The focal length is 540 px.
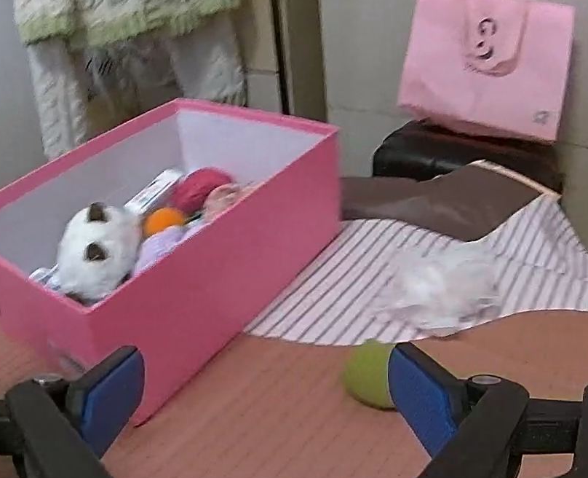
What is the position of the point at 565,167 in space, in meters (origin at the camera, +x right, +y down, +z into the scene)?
(0.580, -0.150, 1.049)

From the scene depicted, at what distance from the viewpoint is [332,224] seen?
1.679 ft

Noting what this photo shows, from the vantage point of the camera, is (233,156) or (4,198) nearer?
(4,198)

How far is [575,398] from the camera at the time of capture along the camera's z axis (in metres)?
0.340

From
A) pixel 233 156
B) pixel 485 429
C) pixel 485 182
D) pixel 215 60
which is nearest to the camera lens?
pixel 485 429

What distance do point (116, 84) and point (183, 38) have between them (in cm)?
45.1

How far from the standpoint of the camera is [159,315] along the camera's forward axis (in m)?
0.333

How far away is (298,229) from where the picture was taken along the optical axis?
0.456 metres

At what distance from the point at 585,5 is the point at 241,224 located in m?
0.878

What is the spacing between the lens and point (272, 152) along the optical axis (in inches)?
20.59

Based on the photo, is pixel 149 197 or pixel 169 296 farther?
pixel 149 197

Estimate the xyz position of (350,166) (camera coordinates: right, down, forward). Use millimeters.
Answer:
(139, -177, 1321)

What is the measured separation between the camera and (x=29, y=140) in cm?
164.6

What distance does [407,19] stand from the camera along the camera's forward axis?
1.060 m

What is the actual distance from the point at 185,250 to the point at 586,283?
0.347 meters

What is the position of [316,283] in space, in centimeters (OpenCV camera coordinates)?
(1.9, 3.8, 47.0)

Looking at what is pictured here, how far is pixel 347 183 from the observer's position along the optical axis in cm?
66.2

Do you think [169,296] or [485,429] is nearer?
[485,429]

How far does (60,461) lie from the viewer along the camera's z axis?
0.066m

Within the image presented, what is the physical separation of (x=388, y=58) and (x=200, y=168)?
0.694 m

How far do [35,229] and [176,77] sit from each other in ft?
3.508

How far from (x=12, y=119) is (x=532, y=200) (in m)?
1.580

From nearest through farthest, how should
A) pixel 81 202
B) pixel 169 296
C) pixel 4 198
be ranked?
pixel 169 296
pixel 4 198
pixel 81 202
